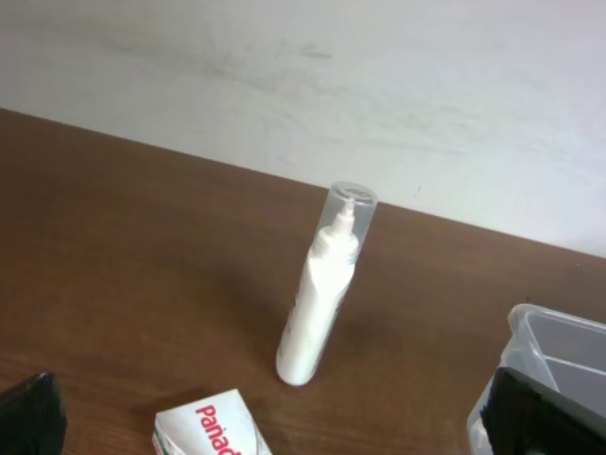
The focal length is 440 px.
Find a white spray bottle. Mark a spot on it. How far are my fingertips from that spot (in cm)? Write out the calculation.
Where the fingertips would meet: at (275, 393), depth: about 9.5 cm
White spray bottle: at (351, 201), depth: about 25.6 cm
Ahead = object depth - fingertip depth = 25.6 - 9.5 = 16.1 cm
Right of the fingertips: about 4.2 cm
Down from the fingertips: about -5.5 cm
Straight-line distance = sqrt(ahead^2 + right^2 + down^2) = sqrt(16.1^2 + 4.2^2 + (-5.5)^2) = 17.5 cm
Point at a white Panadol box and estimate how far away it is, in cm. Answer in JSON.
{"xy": [211, 444], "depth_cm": 22.8}
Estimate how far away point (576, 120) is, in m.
0.55
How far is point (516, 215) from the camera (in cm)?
62.0
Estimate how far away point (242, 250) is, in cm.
44.8
